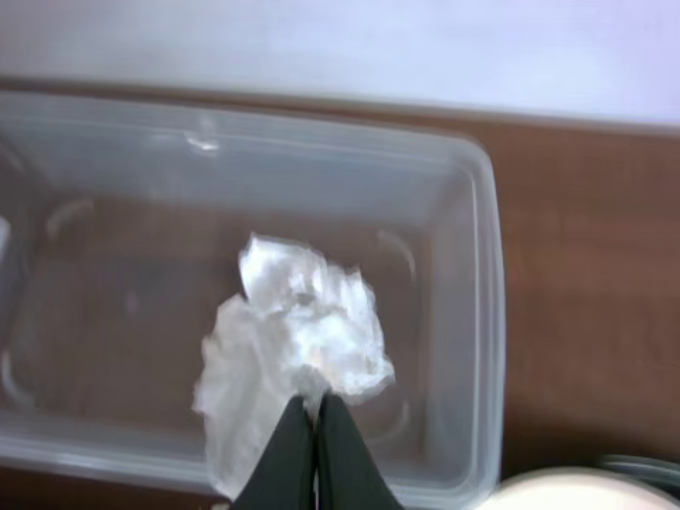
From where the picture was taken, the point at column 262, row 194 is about 0.354 m away.
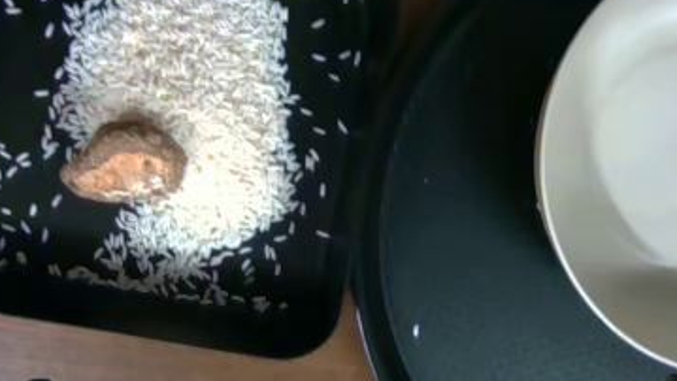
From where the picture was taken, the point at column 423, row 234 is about 0.313 m away.
